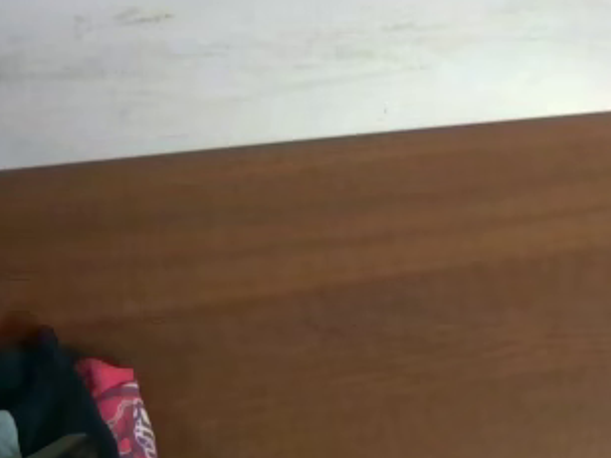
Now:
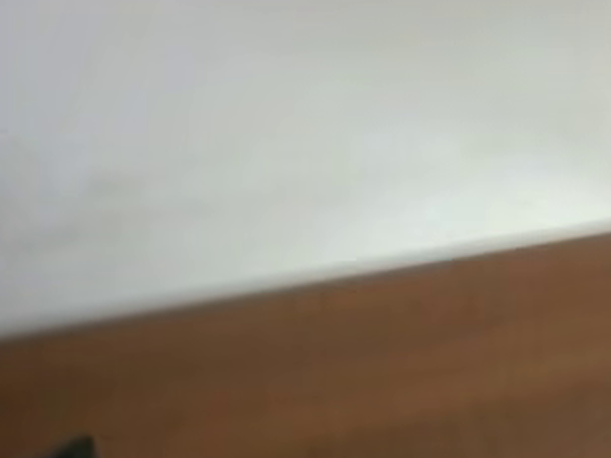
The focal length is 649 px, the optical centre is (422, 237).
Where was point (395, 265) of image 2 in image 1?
[411, 129]
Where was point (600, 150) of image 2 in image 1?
out of view
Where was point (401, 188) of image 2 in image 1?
[422, 46]
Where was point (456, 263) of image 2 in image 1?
[472, 131]
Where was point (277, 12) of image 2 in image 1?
out of view
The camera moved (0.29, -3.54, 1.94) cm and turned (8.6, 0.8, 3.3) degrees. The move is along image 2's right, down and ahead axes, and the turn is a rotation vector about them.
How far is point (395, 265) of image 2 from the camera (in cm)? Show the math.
In image 1: (411, 129)
Lens distortion: small
Corrected for the turn = (411, 129) rotated by (-8.6, -0.8, -3.3) degrees = (399, 228)
Shift in y = 228 - 265 = -37 px
Pixels from centre = 228 - 237 = -9 px
Depth = (focal length * move down - pixels from centre * move ahead) / shift = (649 * (-3.54) - (-9) * 1.94) / (-37) = (-2297.46 - (-17.46)) / (-37) = -2280 / (-37) = 61.6 cm
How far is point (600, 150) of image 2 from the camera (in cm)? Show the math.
In image 1: out of view, so can't triangulate
Depth ~ 56.7 cm
